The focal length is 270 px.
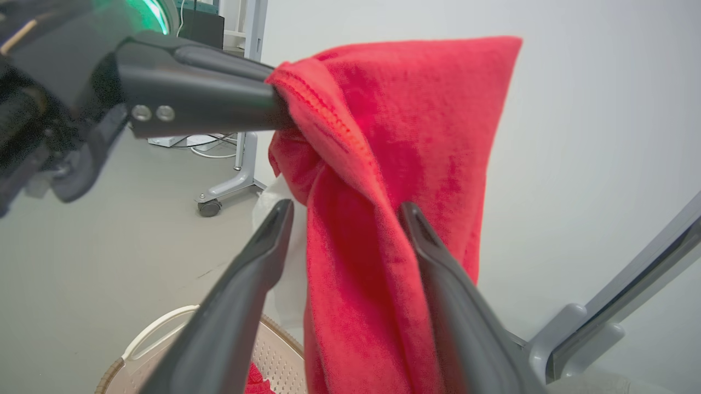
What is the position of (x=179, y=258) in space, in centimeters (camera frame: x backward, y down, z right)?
(-67.6, 16.0, -43.0)

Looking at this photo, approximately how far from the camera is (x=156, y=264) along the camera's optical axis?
0.64 meters

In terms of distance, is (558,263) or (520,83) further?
(558,263)

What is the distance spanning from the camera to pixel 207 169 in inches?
41.19

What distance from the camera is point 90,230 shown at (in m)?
0.67

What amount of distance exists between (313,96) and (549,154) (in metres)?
0.57

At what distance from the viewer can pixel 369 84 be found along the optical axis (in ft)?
0.27

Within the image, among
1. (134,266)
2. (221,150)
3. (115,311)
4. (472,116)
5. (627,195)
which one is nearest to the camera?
(472,116)

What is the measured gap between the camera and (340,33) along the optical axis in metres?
0.61

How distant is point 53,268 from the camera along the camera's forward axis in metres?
0.56

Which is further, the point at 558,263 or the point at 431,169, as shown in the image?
the point at 558,263

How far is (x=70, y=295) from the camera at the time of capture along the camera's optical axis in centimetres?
52.8

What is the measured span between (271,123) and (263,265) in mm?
47

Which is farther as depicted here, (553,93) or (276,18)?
(276,18)

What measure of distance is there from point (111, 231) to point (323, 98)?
877 millimetres

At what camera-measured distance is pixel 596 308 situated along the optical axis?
0.54 meters

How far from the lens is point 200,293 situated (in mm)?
610

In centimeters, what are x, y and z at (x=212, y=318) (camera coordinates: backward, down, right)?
(-5.9, 2.8, -3.0)

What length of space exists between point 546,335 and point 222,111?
804mm

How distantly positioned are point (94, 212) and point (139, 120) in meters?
0.92

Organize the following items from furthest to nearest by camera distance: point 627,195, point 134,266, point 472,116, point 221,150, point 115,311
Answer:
1. point 221,150
2. point 134,266
3. point 115,311
4. point 627,195
5. point 472,116

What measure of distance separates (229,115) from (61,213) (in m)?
0.96

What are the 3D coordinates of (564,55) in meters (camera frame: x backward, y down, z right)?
(-0.434, -0.237, 0.366)
